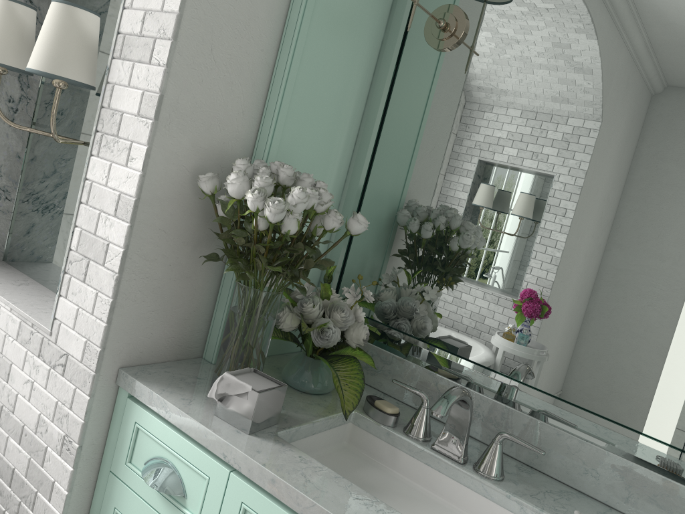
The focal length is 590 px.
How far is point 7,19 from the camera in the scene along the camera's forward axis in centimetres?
179

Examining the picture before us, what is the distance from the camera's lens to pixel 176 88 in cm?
150

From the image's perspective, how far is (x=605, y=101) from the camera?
1628 millimetres

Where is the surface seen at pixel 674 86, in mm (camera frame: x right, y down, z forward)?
(860, -376, 1536)

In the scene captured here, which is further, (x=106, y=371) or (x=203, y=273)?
(x=203, y=273)

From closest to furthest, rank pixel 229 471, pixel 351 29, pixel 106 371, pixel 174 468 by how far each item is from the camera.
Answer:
pixel 229 471
pixel 174 468
pixel 106 371
pixel 351 29

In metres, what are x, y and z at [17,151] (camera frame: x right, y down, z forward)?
(-1.17, -0.29, 2.14)

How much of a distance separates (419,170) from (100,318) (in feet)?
3.47

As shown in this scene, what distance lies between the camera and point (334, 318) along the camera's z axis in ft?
5.66

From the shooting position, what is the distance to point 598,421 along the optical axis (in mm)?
1567

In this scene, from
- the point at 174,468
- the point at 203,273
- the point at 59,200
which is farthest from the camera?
the point at 59,200

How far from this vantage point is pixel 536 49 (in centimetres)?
175

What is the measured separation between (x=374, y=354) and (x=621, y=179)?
924mm

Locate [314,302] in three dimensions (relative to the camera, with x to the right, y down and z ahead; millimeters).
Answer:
(-82, 208, 1741)

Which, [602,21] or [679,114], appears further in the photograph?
[602,21]

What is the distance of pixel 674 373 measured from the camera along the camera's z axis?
149 centimetres

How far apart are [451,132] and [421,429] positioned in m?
0.90

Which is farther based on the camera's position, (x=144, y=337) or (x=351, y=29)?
(x=351, y=29)

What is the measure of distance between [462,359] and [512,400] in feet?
0.60

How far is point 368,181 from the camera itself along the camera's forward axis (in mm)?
2048

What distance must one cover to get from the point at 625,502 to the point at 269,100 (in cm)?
145

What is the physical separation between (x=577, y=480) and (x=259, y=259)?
1.03 m

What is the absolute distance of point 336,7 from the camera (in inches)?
71.4
